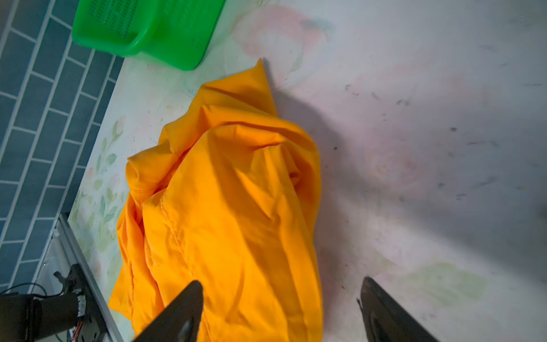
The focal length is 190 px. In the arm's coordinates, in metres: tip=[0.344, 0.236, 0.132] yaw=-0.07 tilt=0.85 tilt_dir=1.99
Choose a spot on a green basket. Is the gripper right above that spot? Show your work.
Green basket: at (166, 29)
Going straight down, the gripper lands at: (305, 272)
Gap right in the picture: about -0.183 m
Gap up in the picture: about 0.280 m
Picture right, in the arm's axes = (cos(yaw), sin(yaw)) = (cos(-0.07), sin(-0.07)) = (0.998, -0.070)
Picture up, in the arm's axes = (-sin(yaw), cos(yaw)) = (0.070, 0.998)
Move = gap right * picture right + gap up * picture up = -0.183 * (0.998, -0.070) + 0.280 * (0.070, 0.998) = (-0.163, 0.292) m
Target = tip + move = (0.344, 0.236) + (-0.163, 0.292) = (0.181, 0.528) m
Distance to move = sqrt((-0.163)^2 + 0.292^2) = 0.334 m
Lined up (within 0.02 m)? 0.334 >= 0.02, so no
